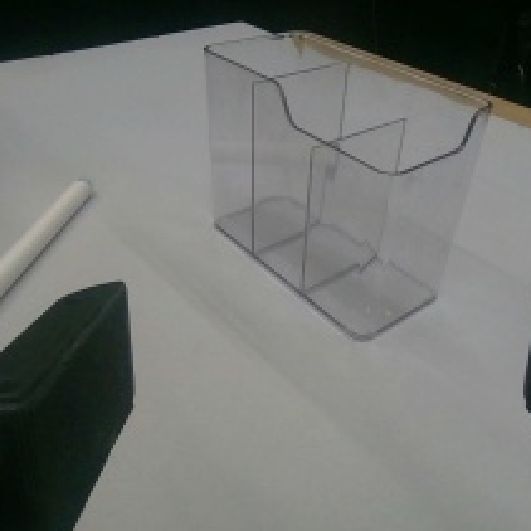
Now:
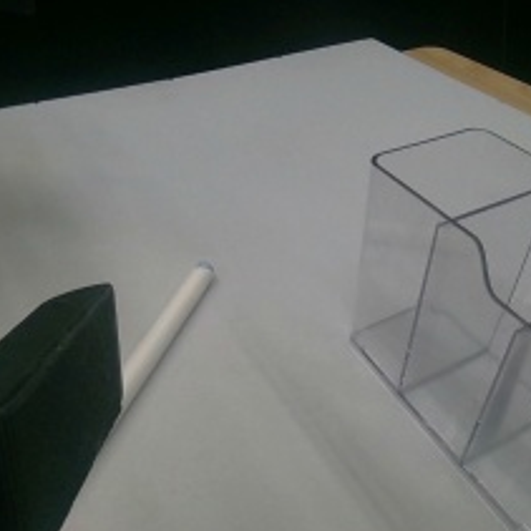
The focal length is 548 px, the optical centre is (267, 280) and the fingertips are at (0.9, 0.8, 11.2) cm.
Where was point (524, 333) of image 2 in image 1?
[323, 150]
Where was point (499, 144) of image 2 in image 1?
[310, 38]
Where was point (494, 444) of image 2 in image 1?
[328, 279]
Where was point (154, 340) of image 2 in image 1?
[35, 232]
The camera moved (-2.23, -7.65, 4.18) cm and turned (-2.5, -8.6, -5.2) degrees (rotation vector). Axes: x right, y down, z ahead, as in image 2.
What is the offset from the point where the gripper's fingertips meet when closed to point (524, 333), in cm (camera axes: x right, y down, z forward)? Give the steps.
Match in image 1: (323, 150)
Lens distortion: small
Without the rotation = (323, 150) rotated by (2.5, 8.6, 5.2) degrees = (422, 130)
Disparity in y = 130 - 333 = -203 px
Pixels from centre = 130 - 280 = -150 px
Depth = (focal length × move down - pixels from centre × move ahead) / disparity = (548 × (-7.65) - (-150) × 4.18) / (-203) = (-4192.2 - (-627)) / (-203) = -3565.2 / (-203) = 17.6 cm
Right of the camera = (x - centre x) × depth / focal length = (524 - 267) × 17.6 / 548 = 8.3 cm
Down from the camera = (y - centre y) × depth / focal length = (333 - 280) × 17.6 / 548 = 1.7 cm
Offset = (right, down, depth) - fingertips = (8.3, 1.7, 17.6) - (0.9, 0.8, 11.2) = (7.4, 0.9, 6.4) cm
Would the fingertips close on that exact spot? no
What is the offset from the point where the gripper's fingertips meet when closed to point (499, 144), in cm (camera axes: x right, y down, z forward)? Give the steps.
Match in image 1: (310, 38)
Lens distortion: small
Without the rotation = (310, 38) rotated by (2.5, 8.6, 5.2) degrees = (420, 11)
Disparity in y = 11 - 144 = -133 px
Pixels from centre = 11 - 280 = -269 px
Depth = (focal length × move down - pixels from centre × move ahead) / disparity = (548 × (-7.65) - (-269) × 4.18) / (-133) = (-4192.2 - (-1124.42)) / (-133) = -3067.78 / (-133) = 23.1 cm
Right of the camera = (x - centre x) × depth / focal length = (499 - 267) × 23.1 / 548 = 9.8 cm
Down from the camera = (y - centre y) × depth / focal length = (144 - 280) × 23.1 / 548 = -5.7 cm
Offset = (right, down, depth) - fingertips = (9.8, -5.7, 23.1) - (0.9, 0.8, 11.2) = (8.9, -6.5, 11.9) cm
Would the fingertips close on that exact spot? no
